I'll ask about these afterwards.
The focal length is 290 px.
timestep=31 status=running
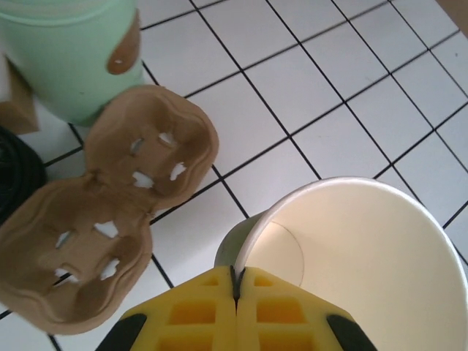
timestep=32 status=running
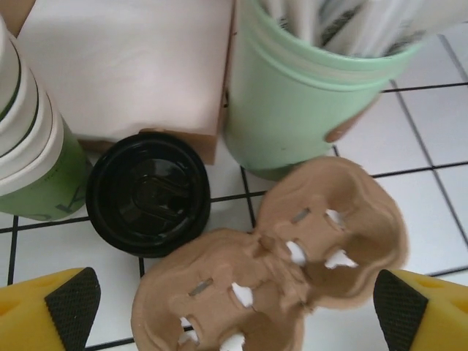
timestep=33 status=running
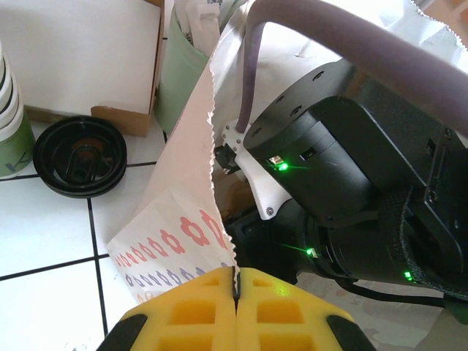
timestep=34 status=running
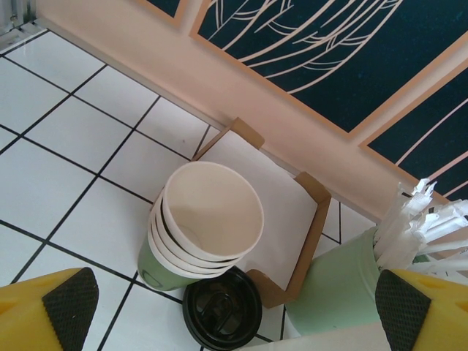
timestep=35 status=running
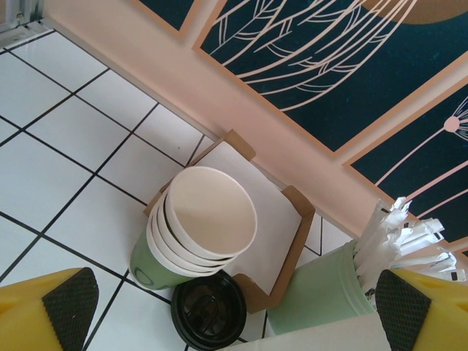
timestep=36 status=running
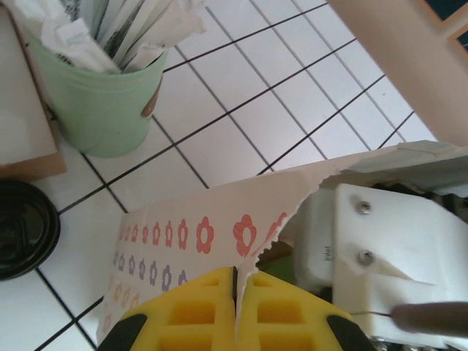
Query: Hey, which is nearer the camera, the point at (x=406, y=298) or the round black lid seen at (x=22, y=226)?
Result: point at (x=406, y=298)
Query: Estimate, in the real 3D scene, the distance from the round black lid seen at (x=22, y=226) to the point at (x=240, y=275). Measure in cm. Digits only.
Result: 27.8
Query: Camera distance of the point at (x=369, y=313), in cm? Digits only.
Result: 9.0
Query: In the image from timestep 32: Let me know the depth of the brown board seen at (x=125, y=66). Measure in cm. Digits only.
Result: 27.3
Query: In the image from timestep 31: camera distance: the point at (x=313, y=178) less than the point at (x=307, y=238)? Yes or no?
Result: no
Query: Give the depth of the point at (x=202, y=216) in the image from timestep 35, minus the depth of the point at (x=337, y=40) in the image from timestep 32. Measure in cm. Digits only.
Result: 18.0
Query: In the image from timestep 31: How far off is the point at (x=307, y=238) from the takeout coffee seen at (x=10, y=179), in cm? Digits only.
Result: 23.6
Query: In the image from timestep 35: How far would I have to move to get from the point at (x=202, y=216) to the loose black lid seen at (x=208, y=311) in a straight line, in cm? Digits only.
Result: 11.9
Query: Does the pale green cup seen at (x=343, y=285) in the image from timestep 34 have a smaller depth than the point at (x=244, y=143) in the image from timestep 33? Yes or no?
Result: no
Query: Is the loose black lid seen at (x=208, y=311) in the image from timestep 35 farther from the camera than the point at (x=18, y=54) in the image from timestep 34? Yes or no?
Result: no
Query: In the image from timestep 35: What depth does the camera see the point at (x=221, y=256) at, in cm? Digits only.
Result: 22.9
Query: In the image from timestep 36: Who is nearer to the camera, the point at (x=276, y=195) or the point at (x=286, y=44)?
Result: point at (x=276, y=195)
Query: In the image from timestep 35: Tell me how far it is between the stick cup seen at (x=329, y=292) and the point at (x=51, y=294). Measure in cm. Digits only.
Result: 32.1
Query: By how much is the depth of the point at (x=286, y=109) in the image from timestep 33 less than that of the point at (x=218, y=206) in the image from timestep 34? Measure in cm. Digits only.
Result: 15.7
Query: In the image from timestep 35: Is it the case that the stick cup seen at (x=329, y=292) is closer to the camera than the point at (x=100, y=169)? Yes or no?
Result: yes
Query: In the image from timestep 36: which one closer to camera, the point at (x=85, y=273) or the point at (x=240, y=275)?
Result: point at (x=240, y=275)
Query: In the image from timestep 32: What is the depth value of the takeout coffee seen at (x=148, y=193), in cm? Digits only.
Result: 23.2
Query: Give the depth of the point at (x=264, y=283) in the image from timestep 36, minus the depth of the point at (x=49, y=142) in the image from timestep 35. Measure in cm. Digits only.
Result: -28.5
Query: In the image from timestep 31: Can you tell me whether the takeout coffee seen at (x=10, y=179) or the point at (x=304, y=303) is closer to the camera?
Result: point at (x=304, y=303)
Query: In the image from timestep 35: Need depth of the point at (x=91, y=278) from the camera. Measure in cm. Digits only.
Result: 9.2
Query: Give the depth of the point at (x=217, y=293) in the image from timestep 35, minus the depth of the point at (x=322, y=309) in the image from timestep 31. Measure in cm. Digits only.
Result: 29.2
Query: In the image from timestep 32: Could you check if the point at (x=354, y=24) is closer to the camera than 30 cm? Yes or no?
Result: yes
